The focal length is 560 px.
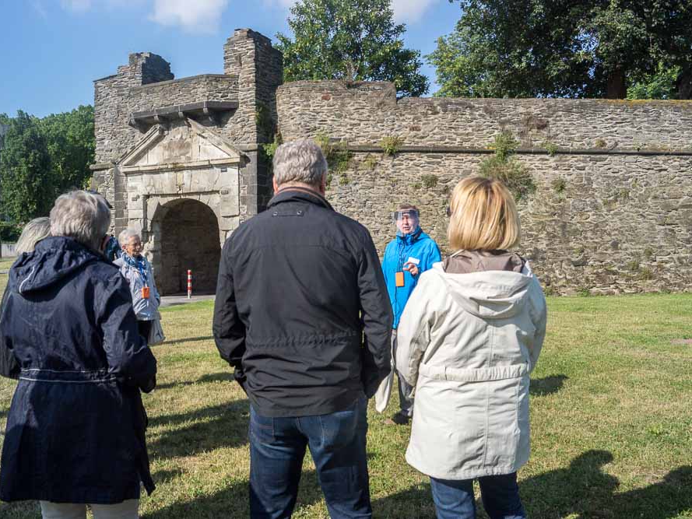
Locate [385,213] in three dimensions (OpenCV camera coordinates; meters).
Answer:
(1.01, -1.17, 14.20)

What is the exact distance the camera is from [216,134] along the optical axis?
47.4 feet

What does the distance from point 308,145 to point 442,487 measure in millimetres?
1520

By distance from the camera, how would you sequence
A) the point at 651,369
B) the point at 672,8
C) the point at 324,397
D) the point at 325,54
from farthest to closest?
the point at 325,54, the point at 672,8, the point at 651,369, the point at 324,397

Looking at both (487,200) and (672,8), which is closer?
(487,200)

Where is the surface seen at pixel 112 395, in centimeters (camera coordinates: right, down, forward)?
(-95, 56, 232)

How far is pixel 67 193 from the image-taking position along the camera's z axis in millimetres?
2640

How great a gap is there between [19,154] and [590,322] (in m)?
47.1

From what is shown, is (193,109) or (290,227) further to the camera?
(193,109)

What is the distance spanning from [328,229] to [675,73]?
29.1 m

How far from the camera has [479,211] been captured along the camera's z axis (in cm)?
227

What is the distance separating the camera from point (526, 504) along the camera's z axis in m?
3.31

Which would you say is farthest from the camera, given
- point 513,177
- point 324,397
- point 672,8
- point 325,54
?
point 325,54

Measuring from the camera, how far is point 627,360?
674 centimetres

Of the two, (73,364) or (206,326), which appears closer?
(73,364)

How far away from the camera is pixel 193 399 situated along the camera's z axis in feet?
18.6

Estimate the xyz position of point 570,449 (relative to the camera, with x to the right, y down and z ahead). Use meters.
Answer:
(1.66, 1.40, 4.09)

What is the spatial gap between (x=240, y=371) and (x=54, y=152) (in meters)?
52.8

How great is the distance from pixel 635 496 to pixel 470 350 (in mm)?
2043

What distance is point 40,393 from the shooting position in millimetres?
2298

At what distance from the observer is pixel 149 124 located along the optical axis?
15505 mm

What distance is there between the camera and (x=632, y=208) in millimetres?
14208

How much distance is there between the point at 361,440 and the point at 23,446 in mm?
1359
